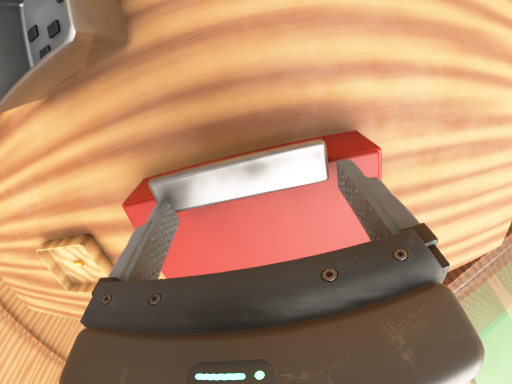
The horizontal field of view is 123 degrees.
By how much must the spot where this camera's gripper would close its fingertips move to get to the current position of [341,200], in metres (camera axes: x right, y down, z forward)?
(0.068, 0.006, 0.023)

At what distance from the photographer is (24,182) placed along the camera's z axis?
9.03 inches

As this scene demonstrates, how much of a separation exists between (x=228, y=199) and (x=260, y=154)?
0.037 meters

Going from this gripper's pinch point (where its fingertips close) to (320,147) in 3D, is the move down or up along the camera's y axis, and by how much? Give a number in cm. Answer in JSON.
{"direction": "up", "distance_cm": 2.7}

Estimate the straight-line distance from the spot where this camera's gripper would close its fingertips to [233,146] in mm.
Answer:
78

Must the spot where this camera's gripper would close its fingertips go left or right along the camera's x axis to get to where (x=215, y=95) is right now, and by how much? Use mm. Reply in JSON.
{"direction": "left", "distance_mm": 33}

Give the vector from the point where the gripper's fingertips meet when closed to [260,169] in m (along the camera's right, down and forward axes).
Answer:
(0.005, -0.014, -0.009)

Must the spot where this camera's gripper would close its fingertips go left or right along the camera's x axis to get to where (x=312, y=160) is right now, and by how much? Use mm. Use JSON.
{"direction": "right", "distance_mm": 36}

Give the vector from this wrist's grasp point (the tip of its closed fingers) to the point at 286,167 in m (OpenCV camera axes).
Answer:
(0.020, -0.016, -0.009)

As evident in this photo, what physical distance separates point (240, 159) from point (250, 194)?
24 mm

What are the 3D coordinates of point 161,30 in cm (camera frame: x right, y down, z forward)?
(-8.1, -13.9, 16.1)

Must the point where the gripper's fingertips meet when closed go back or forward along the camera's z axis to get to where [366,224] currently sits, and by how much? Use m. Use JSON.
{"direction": "back", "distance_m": 0.046}

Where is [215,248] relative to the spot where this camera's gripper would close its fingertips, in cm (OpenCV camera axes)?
(-3.3, 4.8, 4.6)

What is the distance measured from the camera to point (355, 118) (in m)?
0.201

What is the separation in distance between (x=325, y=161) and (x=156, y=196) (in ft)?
0.373

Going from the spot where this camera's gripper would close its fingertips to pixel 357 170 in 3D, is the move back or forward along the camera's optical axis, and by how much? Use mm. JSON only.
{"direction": "back", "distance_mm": 28}

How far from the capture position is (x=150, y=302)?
60 millimetres

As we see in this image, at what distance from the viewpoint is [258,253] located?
0.662 ft

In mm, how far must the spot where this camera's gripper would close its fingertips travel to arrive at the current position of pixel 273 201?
28

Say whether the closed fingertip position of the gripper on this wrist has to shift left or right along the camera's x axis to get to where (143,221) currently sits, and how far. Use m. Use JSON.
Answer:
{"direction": "left", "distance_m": 0.094}
